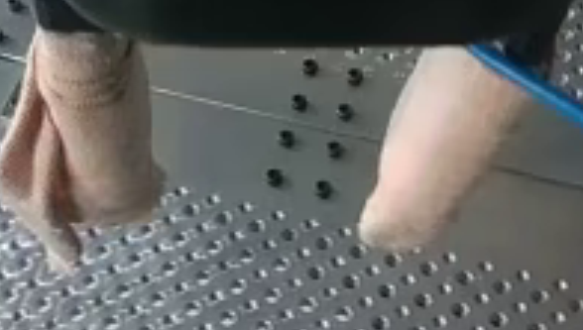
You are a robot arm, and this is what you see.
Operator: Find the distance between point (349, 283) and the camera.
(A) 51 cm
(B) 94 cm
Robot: A
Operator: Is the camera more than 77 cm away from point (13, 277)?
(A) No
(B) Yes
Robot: A
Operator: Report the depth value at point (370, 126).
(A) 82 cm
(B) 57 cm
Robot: B
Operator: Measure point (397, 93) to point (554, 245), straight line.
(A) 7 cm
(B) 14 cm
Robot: B
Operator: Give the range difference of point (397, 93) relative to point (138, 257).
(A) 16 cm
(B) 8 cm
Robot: B
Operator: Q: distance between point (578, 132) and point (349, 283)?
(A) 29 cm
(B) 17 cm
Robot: B
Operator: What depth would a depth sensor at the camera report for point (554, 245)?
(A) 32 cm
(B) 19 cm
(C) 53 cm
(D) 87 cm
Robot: C
